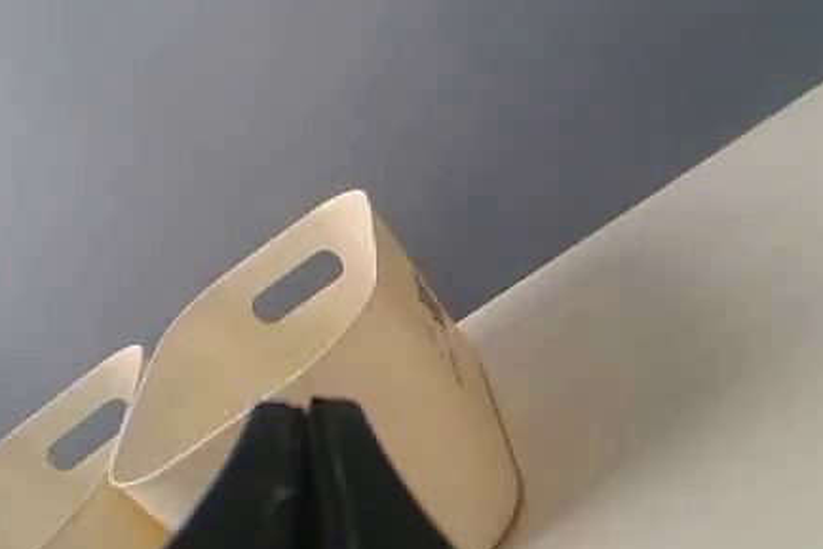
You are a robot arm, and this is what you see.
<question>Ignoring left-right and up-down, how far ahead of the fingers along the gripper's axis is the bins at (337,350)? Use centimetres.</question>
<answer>27.1 centimeters</answer>
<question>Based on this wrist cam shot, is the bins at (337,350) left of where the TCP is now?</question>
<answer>No</answer>
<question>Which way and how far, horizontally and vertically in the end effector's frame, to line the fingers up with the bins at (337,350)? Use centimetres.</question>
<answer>Right 1.5 centimeters, then down 13.1 centimeters</answer>
